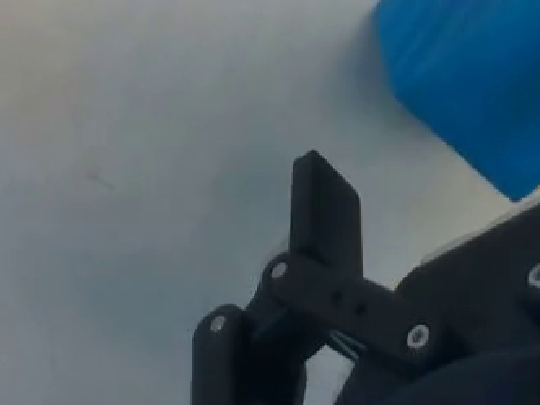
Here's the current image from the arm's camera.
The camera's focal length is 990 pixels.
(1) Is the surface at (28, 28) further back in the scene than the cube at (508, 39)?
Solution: yes
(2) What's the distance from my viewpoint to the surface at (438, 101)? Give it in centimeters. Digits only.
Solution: 24.5
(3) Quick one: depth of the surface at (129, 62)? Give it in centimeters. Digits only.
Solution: 28.9
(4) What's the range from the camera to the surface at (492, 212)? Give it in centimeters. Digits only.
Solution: 32.3
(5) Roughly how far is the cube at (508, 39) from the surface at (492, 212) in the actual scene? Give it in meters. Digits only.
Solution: 0.101
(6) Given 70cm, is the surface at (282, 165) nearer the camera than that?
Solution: yes
